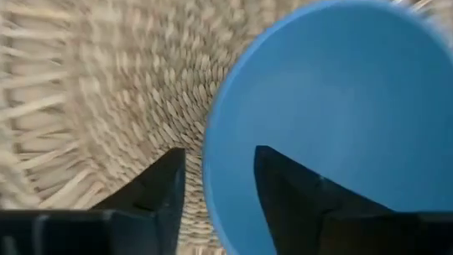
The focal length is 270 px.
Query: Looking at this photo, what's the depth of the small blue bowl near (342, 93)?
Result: 16.9 cm
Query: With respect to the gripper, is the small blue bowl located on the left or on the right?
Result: right
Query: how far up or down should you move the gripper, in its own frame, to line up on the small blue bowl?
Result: up 0.4 cm
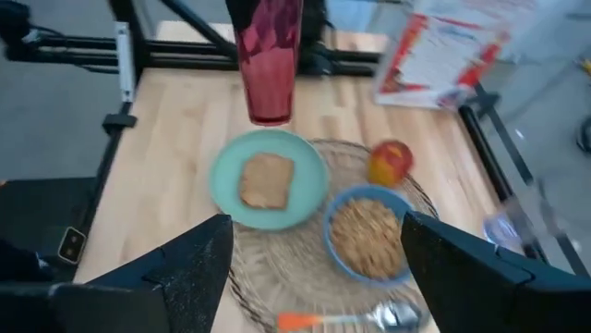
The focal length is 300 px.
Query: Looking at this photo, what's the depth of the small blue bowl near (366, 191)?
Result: 47.3 cm
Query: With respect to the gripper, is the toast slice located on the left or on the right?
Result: left
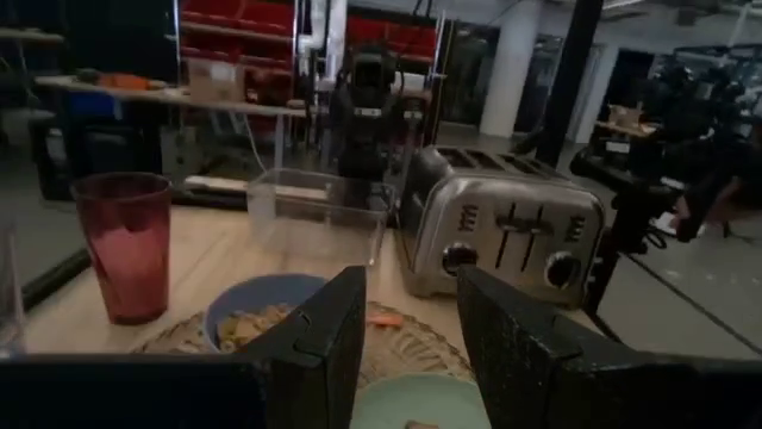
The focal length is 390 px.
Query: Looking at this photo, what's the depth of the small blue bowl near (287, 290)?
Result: 43.3 cm
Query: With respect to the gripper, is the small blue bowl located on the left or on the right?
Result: left
